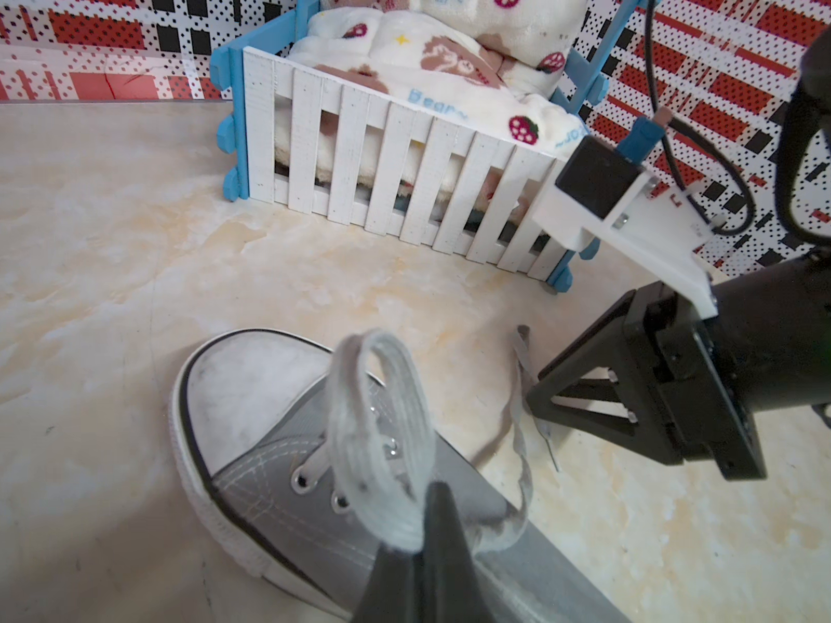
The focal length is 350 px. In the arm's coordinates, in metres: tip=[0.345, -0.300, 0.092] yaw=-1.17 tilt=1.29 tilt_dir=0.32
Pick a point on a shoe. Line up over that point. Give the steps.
Shoe: pixel (290, 485)
Going straight down, the gripper lands at: (367, 577)
Offset right in the picture ~ -0.037 m
Offset up in the picture ~ 0.017 m
Picture right, in the arm's axes = (cos(yaw), sin(yaw)) = (cos(-1.17), sin(-1.17)) = (0.390, -0.921)
Picture up, in the arm's axes = (-sin(yaw), cos(yaw)) = (0.921, 0.390)
Move = offset right * picture right + offset up * picture up = -0.037 * (0.390, -0.921) + 0.017 * (0.921, 0.390) = (0.001, 0.041) m
Goal = tip + move = (0.345, -0.300) + (0.001, 0.041) = (0.346, -0.259) m
Length of the move = sqrt(0.001**2 + 0.041**2) = 0.041 m
Lined up to begin with (within 0.02 m)? 0.041 >= 0.02, so no
